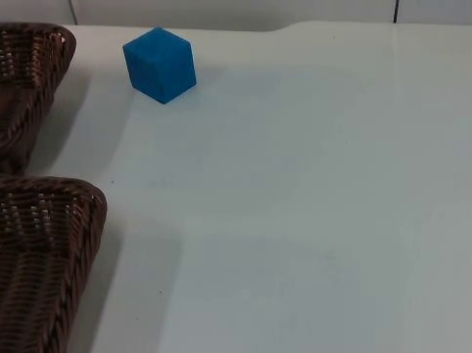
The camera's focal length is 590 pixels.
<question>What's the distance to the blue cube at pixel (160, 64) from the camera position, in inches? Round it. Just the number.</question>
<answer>23</answer>
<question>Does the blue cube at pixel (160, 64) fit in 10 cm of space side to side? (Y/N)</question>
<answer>Y</answer>
